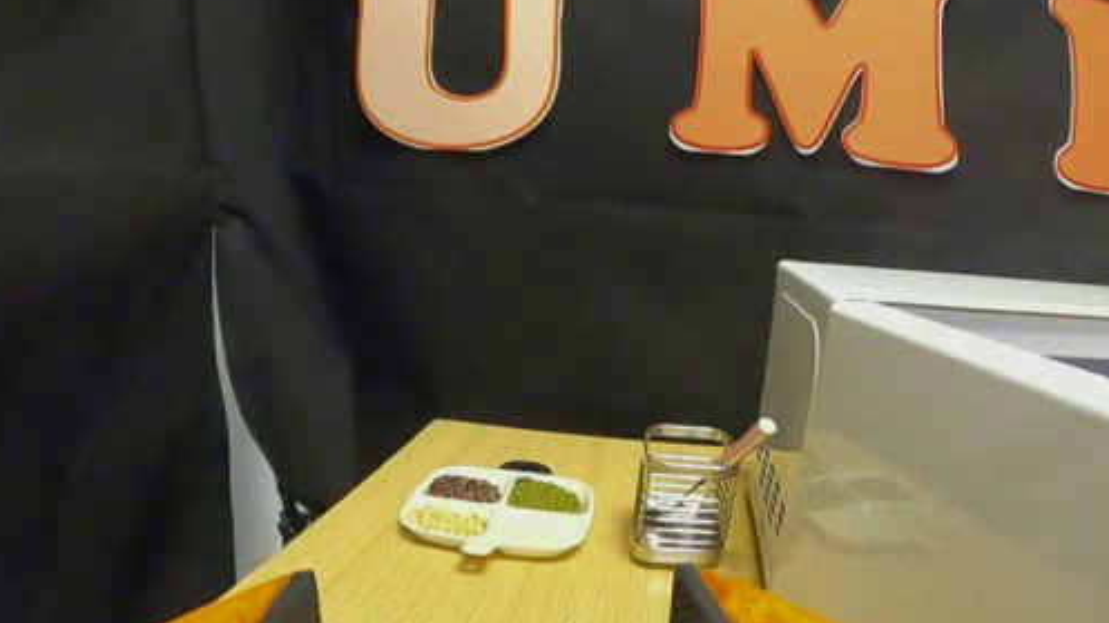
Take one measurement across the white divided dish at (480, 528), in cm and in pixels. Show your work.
Real span ≈ 15.9 cm
Edge pixels: (403, 505), (592, 522)
Span in the image = sqrt((592 - 403)^2 + (522 - 505)^2) = 190 px
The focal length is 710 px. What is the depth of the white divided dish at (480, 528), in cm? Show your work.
Depth = focal length * real span / span in the image = 710 * 15.9 / 190 = 59.4 cm
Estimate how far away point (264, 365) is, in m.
1.05
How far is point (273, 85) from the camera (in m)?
0.98
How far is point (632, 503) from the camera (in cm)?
63.3
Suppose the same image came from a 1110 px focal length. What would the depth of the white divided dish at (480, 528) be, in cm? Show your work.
Depth = focal length * real span / span in the image = 1110 * 15.9 / 190 = 92.9 cm
